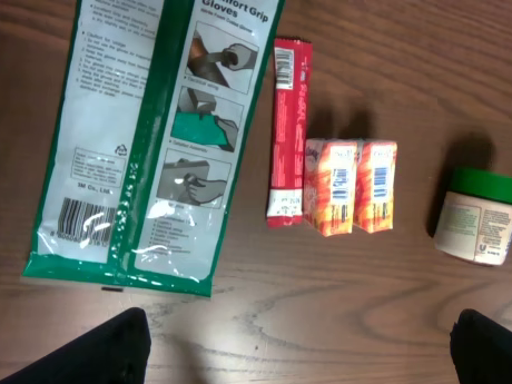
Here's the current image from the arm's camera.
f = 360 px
Which horizontal and vertical shift centers the end effector on the green packet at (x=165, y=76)? Roughly is fine. Use a full sentence.
=> Depth aside, aligning with the green packet needs a move of 96 mm left and 39 mm up.
how far do I still have to push forward to be even with the jar
Roughly is fine. Use a full sentence.
=> In the pointing direction, the distance still to close between the jaws and the jar is 219 mm.
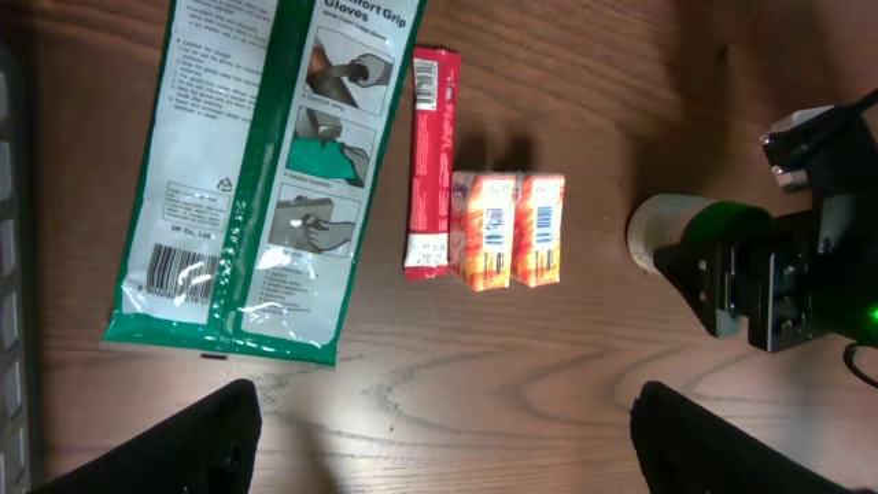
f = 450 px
Which horizontal and vertical shift centers the end effector on the green packet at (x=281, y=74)? Roughly is fine. Use a full sentence.
=> Depth aside, aligning with the green packet needs a move of 94 mm left and 49 mm up.
how far do I still have to push forward to be even with the green packet
Roughly is fine. Use a full sentence.
=> In the pointing direction, the distance still to close between the jaws and the green packet is 208 mm.
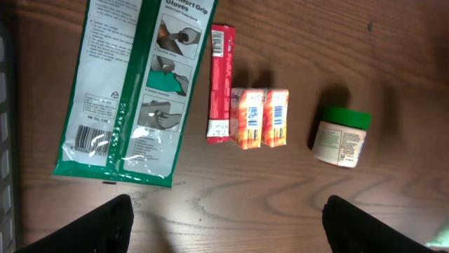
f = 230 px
Which horizontal and vertical shift centers the end effector on the green packet at (x=144, y=39)? Roughly is fine. Use a full sentence.
=> Depth aside, aligning with the green packet at (x=144, y=39) needs a move of 94 mm left and 48 mm up.
how far do I still have to push forward to be even with the green packet at (x=144, y=39)
Roughly is fine. Use a full sentence.
=> In the pointing direction, the distance still to close between the jaws and the green packet at (x=144, y=39) is 207 mm.
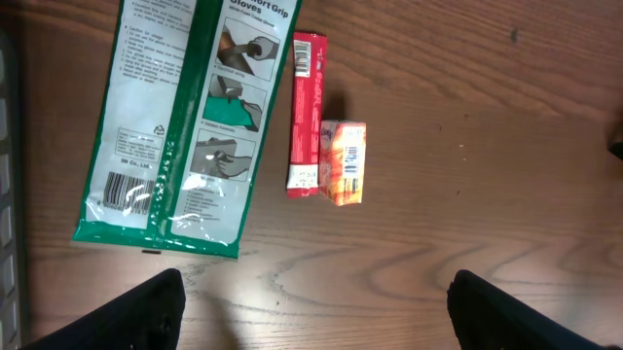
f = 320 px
Which horizontal and vertical shift centers the end effector on the green packet at (x=198, y=61)? Roughly is fine. Use a full sentence.
=> Depth aside, aligning with the green packet at (x=198, y=61) needs a move of 96 mm left and 42 mm up.
how far do I still have to push forward to be even with the small orange box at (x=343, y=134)
Roughly is fine. Use a full sentence.
=> In the pointing direction, the distance still to close between the jaws and the small orange box is 190 mm.
